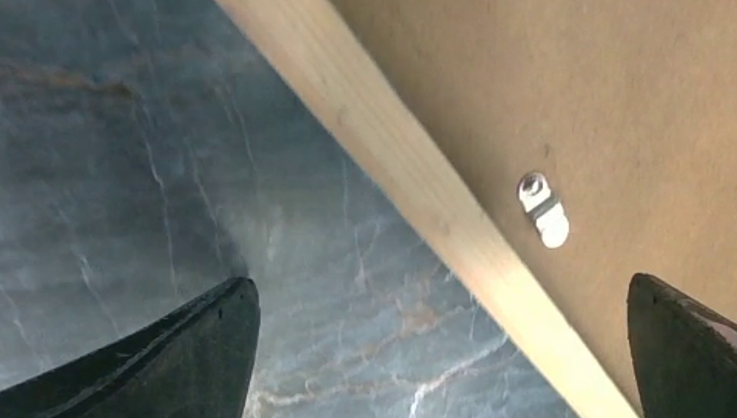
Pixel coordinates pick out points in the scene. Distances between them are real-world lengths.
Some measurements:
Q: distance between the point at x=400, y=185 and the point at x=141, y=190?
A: 2.2 inches.
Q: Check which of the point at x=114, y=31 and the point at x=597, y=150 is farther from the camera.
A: The point at x=597, y=150.
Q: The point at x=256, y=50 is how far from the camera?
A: 5.3 inches.
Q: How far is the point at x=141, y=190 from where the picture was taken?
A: 5.5 inches.
